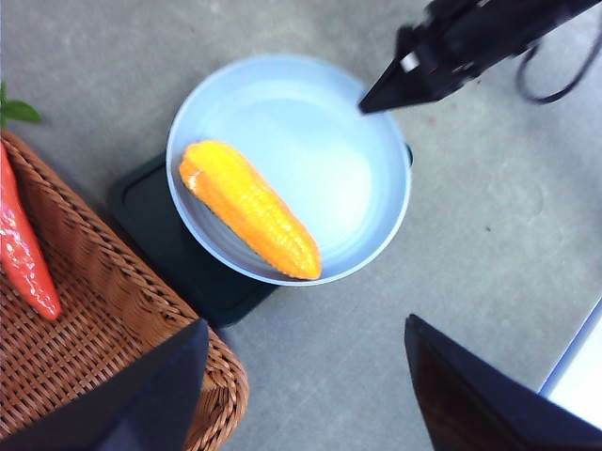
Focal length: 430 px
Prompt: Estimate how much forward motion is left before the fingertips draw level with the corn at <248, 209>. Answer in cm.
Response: 20.6 cm

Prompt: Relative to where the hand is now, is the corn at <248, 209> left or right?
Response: left

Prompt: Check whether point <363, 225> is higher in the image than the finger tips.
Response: yes

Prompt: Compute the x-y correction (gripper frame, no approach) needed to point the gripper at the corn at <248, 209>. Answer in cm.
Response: left: 4.7 cm, down: 3.1 cm

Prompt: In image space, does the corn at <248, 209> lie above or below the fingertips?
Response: above

